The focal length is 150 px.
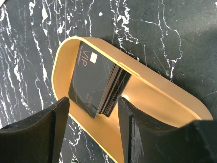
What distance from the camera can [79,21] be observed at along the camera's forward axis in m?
0.207

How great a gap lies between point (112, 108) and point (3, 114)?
0.482 meters

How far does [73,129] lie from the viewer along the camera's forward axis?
27.0 cm

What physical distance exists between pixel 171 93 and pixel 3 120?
59.8 centimetres

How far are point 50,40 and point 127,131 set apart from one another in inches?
8.63

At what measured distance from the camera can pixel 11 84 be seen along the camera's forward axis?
39.3 centimetres

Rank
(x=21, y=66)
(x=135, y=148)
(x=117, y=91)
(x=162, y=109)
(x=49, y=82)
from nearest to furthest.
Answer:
(x=135, y=148), (x=162, y=109), (x=117, y=91), (x=49, y=82), (x=21, y=66)

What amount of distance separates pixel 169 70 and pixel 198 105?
0.044 m

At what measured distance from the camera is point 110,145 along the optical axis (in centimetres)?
17.6

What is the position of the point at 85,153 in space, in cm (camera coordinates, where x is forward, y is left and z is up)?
(26.5, 4.2, -13.2)

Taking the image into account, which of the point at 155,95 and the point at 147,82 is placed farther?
the point at 155,95

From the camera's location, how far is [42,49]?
0.273 metres

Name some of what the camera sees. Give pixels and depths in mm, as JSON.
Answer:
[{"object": "tan tray", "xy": [166, 91], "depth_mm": 121}, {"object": "credit cards", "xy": [92, 80], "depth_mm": 180}]

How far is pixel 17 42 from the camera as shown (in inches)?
12.67

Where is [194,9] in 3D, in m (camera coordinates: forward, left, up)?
(0.131, -0.074, 0.063)

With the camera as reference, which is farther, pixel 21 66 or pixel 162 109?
pixel 21 66

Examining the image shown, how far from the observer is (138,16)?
6.27 inches

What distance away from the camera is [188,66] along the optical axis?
14.3cm
